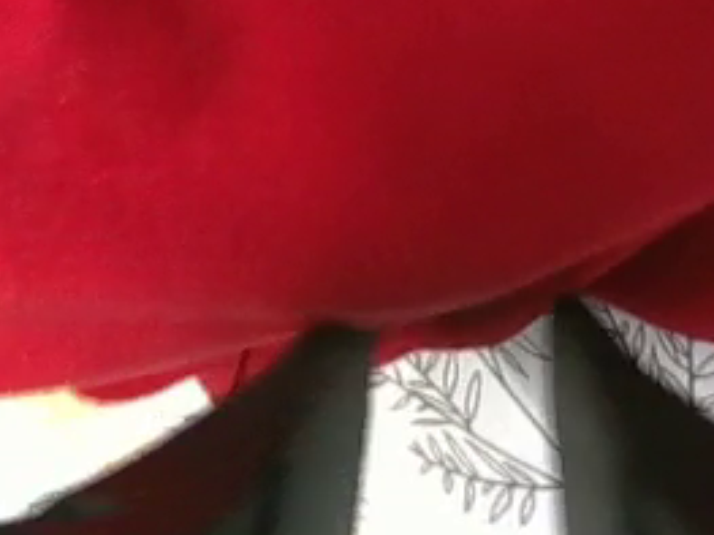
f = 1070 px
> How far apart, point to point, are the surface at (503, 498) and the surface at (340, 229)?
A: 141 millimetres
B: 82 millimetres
B: 82 millimetres
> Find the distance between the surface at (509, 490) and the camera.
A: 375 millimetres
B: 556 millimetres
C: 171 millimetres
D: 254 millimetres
C: 171 millimetres
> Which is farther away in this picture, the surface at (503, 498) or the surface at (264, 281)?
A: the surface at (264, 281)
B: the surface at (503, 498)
B: the surface at (503, 498)
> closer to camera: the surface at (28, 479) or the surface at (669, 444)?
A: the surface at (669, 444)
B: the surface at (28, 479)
A: the surface at (669, 444)
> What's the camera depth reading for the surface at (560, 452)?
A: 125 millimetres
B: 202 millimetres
A: 125 millimetres
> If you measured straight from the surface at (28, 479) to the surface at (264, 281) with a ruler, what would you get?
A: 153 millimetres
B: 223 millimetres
A: 153 millimetres
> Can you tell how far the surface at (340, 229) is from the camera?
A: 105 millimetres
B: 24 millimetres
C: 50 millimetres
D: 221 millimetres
A: 105 millimetres
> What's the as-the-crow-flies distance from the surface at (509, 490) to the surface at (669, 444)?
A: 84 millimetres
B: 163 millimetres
A: 84 millimetres
